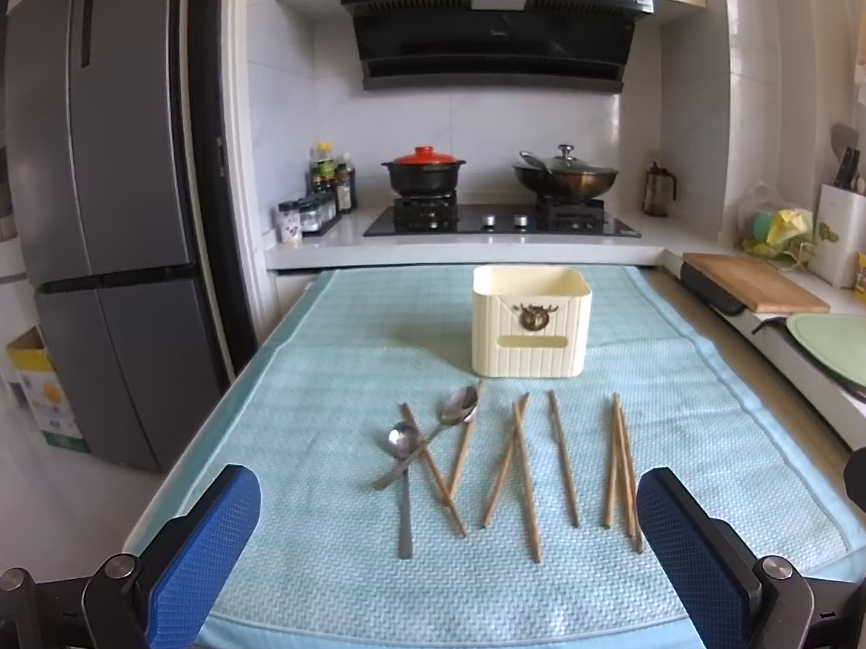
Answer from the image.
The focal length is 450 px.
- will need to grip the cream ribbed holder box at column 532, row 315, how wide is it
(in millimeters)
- 159mm.
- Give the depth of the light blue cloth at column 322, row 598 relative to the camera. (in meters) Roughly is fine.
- 0.32m.
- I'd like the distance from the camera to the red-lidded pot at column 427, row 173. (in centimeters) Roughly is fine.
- 122cm.
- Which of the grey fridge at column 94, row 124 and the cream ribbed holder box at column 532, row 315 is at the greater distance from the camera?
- The grey fridge.
